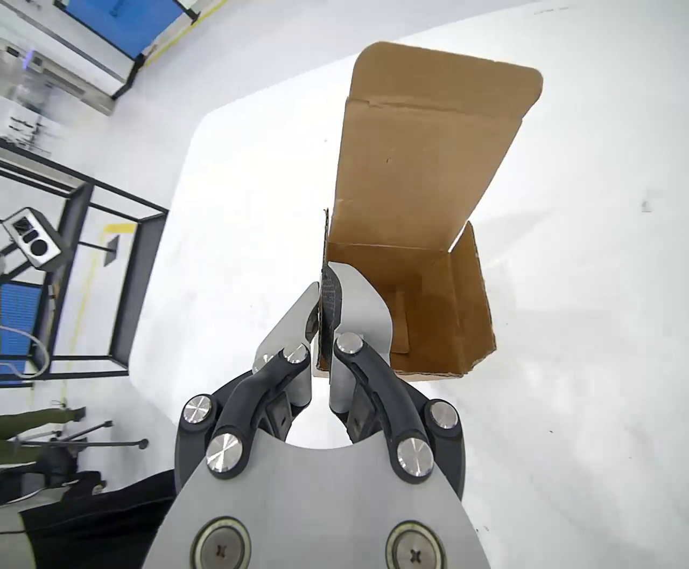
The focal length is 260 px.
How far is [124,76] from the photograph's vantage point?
2.92m

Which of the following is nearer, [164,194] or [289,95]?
[289,95]

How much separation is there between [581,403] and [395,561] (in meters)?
0.21

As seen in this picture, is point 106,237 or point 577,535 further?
point 106,237

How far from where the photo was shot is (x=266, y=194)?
1.278 feet

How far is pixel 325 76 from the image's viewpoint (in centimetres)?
38.0

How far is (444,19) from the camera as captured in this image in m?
1.08

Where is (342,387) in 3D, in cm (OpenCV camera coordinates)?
(0.3, 3.7, 8.7)

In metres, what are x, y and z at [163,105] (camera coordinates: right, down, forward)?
(-1.606, -1.619, 2.340)

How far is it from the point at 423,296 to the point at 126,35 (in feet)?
14.32

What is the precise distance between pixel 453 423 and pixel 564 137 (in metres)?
0.27

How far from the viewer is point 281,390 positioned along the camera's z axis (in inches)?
3.00

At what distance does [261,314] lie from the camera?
345 millimetres

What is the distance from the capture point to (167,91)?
238.0 centimetres

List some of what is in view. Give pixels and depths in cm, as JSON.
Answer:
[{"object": "black metal rack", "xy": [137, 288], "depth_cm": 127.7}, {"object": "carton", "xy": [425, 214], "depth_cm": 13.9}]

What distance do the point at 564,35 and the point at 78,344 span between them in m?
3.17

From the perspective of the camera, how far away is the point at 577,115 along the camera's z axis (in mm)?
204

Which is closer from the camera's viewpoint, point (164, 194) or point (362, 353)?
point (362, 353)
